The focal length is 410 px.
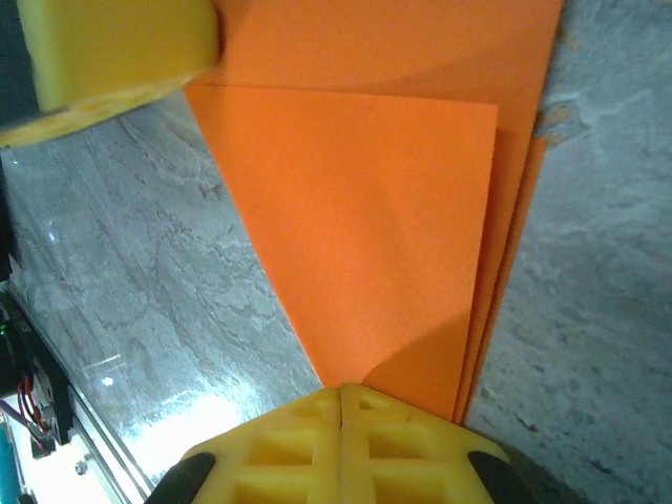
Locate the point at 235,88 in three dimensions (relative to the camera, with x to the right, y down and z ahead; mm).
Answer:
(-24, -39, 96)

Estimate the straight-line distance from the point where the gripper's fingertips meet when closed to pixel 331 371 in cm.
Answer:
0.8

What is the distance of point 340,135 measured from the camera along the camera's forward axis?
0.08m

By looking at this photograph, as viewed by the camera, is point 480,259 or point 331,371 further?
point 331,371

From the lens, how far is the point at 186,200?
0.417 ft

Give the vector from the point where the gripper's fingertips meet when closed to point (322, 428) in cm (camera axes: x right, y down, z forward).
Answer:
(-0.4, -0.5, -2.2)

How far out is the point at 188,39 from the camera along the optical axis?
0.09 m

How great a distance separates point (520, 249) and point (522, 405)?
2.6 cm

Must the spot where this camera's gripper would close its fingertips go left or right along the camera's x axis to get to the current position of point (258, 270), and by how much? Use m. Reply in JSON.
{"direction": "left", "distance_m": 0.022}

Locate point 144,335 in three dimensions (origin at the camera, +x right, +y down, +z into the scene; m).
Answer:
(-0.083, 0.036, 0.175)

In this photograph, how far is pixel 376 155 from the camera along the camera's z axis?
7.4cm

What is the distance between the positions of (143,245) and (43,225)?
0.490 ft

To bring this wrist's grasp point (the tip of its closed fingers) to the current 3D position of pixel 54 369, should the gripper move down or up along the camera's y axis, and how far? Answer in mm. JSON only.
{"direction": "down", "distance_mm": 54}

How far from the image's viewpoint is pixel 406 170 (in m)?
0.07

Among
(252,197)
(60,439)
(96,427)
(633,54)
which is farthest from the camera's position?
(60,439)

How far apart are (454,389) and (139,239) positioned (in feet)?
0.43

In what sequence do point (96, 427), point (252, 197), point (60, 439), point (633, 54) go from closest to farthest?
1. point (633, 54)
2. point (252, 197)
3. point (96, 427)
4. point (60, 439)

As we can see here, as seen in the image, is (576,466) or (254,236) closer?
(576,466)

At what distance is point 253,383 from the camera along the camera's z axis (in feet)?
0.40

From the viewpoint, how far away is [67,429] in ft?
1.06

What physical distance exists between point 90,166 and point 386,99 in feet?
0.52

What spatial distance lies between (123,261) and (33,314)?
0.24 meters

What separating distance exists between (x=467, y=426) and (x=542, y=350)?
0.02 m

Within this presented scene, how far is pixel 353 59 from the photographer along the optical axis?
0.07m

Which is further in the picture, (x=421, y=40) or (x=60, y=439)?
(x=60, y=439)

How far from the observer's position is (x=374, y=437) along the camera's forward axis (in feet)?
0.23

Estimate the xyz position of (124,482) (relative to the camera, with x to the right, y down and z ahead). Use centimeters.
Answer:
(-13.3, 14.3, 25.3)
